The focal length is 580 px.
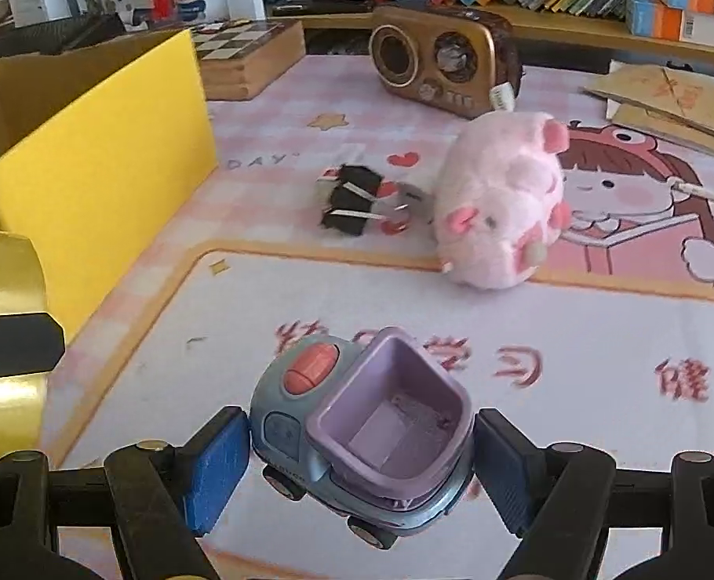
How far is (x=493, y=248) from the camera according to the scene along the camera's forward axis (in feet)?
0.967

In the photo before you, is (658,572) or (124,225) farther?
(124,225)

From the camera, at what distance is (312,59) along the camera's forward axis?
0.649m

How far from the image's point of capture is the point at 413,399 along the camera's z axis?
5.24 inches

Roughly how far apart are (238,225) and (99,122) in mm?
121

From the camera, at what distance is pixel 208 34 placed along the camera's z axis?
2.060ft

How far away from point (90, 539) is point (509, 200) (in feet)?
0.857

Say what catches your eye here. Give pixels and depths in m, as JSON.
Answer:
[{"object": "desk mat", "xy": [615, 325], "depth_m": 0.295}, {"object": "box", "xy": [97, 168], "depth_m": 0.326}, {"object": "toy truck", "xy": [360, 435], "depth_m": 0.128}, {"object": "wooden checkerboard case", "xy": [246, 55], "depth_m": 0.551}]

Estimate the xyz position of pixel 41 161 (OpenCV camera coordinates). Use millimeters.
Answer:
(-170, -69, 279)

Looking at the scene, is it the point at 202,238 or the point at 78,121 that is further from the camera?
the point at 202,238

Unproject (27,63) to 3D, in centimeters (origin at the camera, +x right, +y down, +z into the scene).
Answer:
(-30.0, -20.5, 44.3)

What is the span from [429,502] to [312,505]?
12.9 cm

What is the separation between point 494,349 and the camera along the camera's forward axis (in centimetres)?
29.2

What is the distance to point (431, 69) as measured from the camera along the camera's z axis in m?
0.487

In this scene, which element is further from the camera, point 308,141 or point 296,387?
point 308,141

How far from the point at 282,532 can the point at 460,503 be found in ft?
0.244

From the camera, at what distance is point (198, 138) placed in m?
0.434

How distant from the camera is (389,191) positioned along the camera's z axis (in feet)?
1.357
